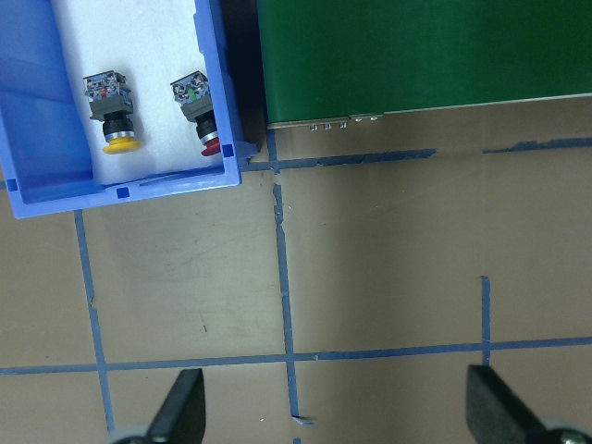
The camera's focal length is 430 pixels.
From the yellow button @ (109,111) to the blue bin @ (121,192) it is 11 cm.
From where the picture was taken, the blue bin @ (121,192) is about 37 cm away.
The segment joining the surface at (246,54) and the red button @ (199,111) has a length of 10 cm.
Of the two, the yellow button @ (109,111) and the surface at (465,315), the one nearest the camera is the yellow button @ (109,111).
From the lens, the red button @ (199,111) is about 43 cm away.
